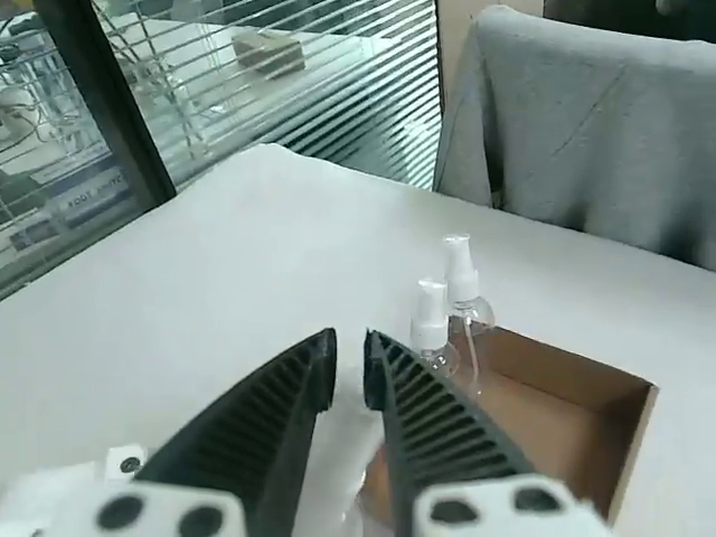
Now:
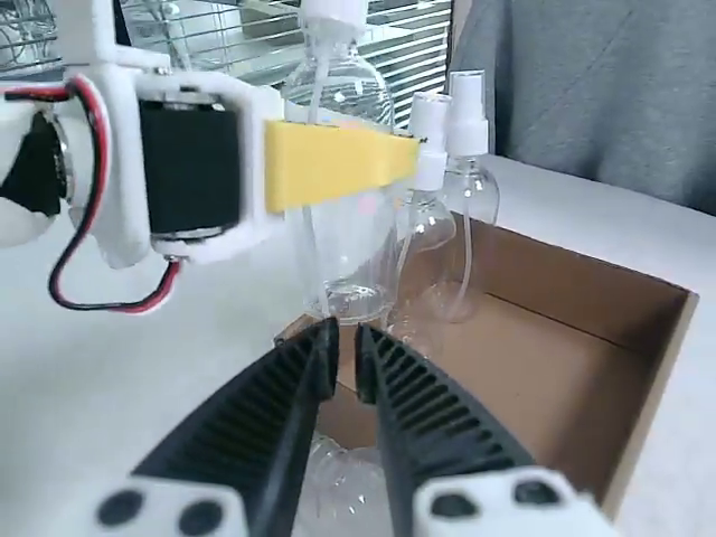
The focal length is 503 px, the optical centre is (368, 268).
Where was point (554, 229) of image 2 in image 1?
[545, 294]
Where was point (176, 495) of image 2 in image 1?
on the gripper
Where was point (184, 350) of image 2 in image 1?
hidden
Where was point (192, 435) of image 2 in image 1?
on the gripper
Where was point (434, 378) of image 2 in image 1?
on the gripper
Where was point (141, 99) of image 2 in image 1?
hidden
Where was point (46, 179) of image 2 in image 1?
moved
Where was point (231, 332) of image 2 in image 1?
hidden
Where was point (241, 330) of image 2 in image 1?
hidden
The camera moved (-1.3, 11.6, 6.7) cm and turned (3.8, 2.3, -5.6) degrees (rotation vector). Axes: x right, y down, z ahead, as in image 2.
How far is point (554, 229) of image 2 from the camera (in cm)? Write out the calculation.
Same point in image 1: (545, 294)
Lens distortion: small
Without the rotation = (545, 294) rotated by (-3.8, -2.3, 5.6) degrees = (519, 343)
Parallax in y = 343 − 229 = 114 px
Pixels from centre = 343 − 268 = 75 px
Depth = (focal length × move down − pixels from centre × move ahead) ÷ parallax = (503 × 11.6 − 75 × 6.7) ÷ 114 = (5834.8 − 502.5) ÷ 114 = 5332.3 ÷ 114 = 46.8 cm
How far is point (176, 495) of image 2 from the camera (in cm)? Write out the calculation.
Same point in image 1: it moves with the camera, so can't triangulate
Estimated depth ≈ 7.5 cm
